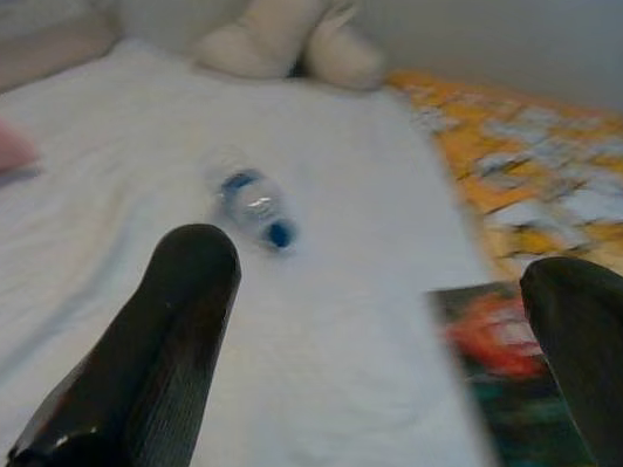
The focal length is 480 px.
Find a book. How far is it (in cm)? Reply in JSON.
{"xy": [535, 444], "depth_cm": 35.5}
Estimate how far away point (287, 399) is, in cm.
35.9
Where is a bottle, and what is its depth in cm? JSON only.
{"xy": [248, 197], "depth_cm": 53.6}
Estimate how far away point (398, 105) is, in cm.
115.3
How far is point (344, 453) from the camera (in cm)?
33.6
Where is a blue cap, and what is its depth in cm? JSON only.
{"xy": [280, 233], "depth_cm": 50.3}
